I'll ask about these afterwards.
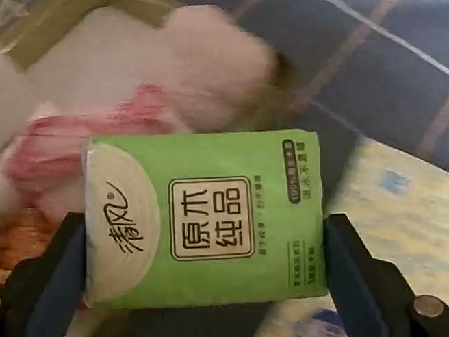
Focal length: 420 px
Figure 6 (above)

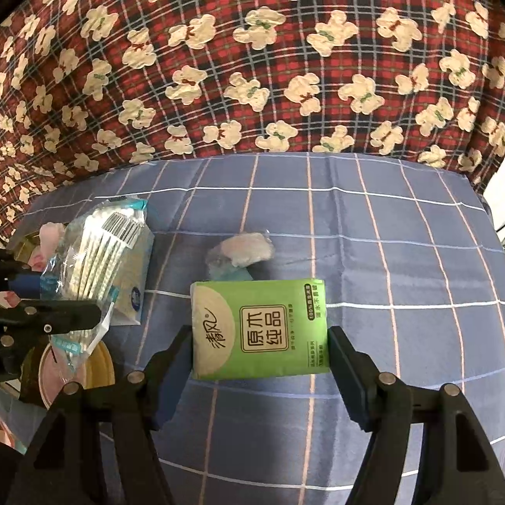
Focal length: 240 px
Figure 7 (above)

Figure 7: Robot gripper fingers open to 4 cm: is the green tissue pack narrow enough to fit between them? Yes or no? No.
